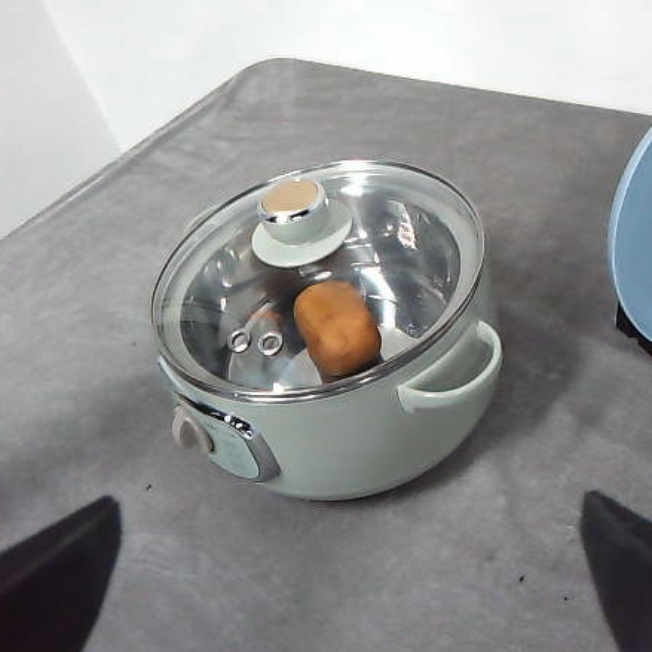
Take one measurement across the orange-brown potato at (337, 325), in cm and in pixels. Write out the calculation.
Physical span ≈ 5.2 cm
Opposite edges: (306, 342), (369, 310)
Span in pixels = √((369 - 306)² + (342 - 310)²) = 71 px
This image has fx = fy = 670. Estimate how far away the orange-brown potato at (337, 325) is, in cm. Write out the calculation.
Depth = focal length · physical span / span in pixels = 670 · 5.2 / 71 = 49.1 cm
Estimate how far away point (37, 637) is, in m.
0.09
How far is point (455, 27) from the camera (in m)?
0.83
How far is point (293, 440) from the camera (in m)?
0.42
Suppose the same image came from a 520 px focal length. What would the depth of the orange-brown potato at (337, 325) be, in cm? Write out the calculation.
Depth = focal length · physical span / span in pixels = 520 · 5.2 / 71 = 38.1 cm
